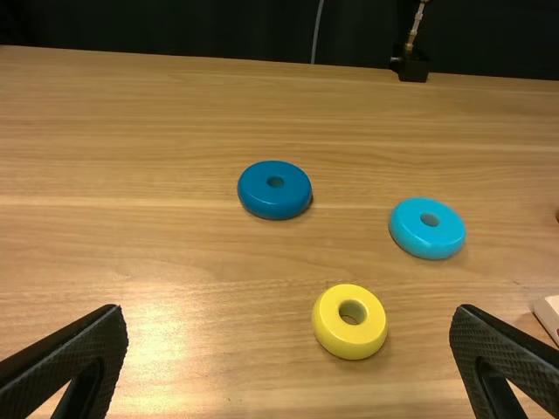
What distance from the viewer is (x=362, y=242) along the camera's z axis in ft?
0.94

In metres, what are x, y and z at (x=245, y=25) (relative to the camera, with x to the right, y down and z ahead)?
(-0.060, -0.297, 0.553)

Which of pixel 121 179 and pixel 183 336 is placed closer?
pixel 183 336

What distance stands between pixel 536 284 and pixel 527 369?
0.27 meters

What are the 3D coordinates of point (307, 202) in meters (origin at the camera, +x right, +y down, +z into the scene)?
(0.021, -0.005, 0.300)

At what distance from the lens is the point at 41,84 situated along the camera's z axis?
442mm

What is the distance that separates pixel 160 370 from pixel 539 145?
0.51 m

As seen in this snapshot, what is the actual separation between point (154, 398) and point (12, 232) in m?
0.18

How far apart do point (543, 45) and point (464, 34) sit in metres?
0.17

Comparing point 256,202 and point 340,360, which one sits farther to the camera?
point 256,202

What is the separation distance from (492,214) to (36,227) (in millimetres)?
404

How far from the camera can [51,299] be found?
224 mm

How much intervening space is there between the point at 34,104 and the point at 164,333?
1.166ft

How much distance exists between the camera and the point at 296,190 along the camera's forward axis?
299 mm

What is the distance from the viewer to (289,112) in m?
0.44

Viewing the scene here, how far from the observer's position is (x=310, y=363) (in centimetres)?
20.9

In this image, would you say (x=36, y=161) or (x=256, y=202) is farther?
(x=36, y=161)

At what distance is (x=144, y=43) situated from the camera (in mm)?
560

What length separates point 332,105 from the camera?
470 mm

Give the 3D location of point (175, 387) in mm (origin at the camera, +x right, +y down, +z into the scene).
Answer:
(-61, 102, 192)

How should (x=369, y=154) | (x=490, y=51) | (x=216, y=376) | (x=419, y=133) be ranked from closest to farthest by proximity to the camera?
(x=216, y=376) < (x=369, y=154) < (x=419, y=133) < (x=490, y=51)

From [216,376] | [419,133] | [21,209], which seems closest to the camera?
[216,376]

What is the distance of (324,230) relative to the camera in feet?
0.97
